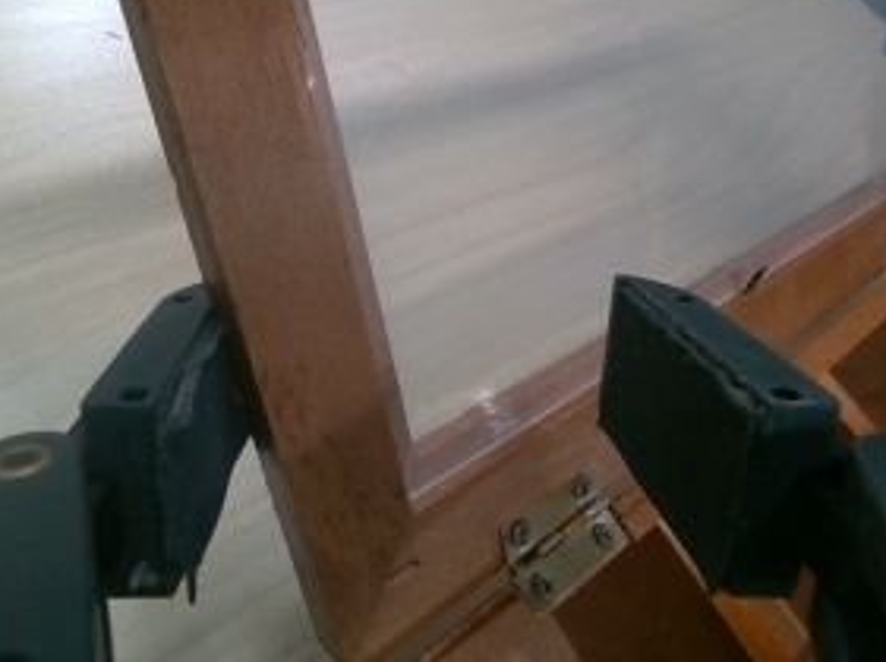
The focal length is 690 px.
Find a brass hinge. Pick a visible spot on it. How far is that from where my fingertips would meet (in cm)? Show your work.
Where the fingertips would meet: pixel (415, 329), depth ≈ 11.4 cm
Brass hinge: pixel (562, 540), depth ≈ 10.3 cm
Ahead = object depth - fingertip depth = 10.3 - 11.4 = -1.1 cm
Right of the fingertips ≈ 2.2 cm
Down from the fingertips ≈ 3.1 cm
Straight-line distance = sqrt(ahead^2 + right^2 + down^2) = sqrt((-1.1)^2 + 2.2^2 + 3.1^2) = 4.0 cm
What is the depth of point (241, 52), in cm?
7.7
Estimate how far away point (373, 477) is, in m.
0.091
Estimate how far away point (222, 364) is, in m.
0.080
